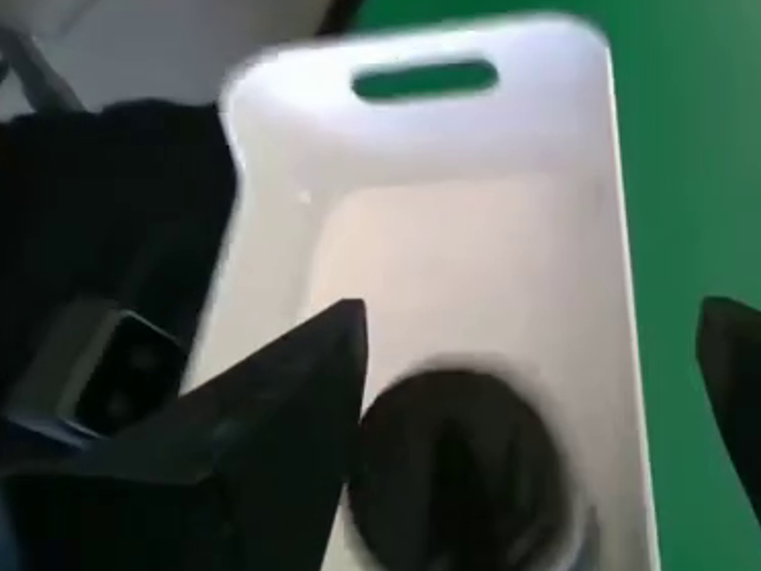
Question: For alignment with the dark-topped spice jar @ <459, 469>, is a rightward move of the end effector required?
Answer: No.

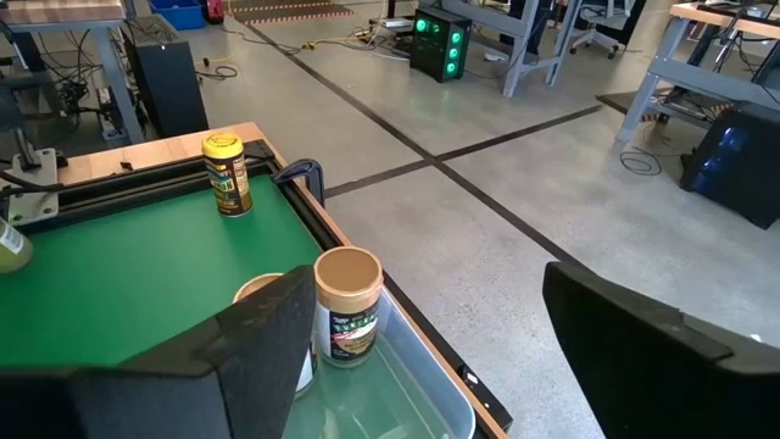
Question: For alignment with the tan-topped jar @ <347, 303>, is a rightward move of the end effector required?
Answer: No.

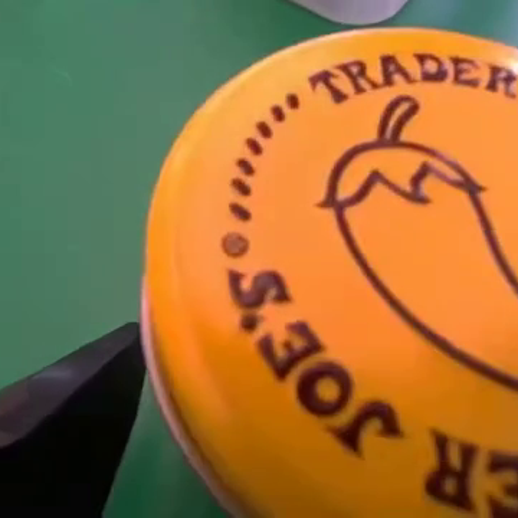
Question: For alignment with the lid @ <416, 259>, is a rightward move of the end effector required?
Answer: Yes.

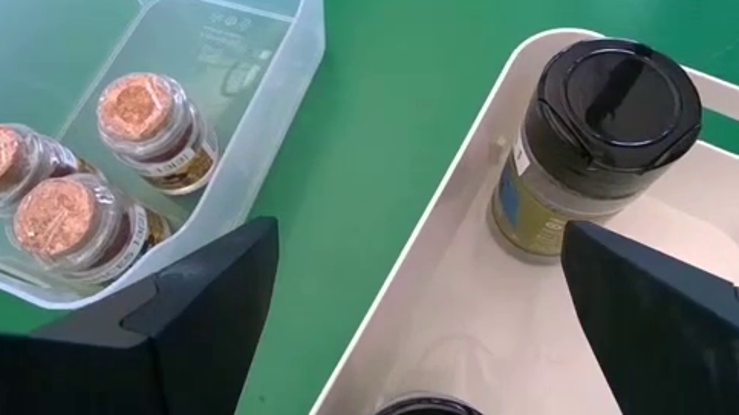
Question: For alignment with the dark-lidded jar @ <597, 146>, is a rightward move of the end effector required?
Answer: Yes.

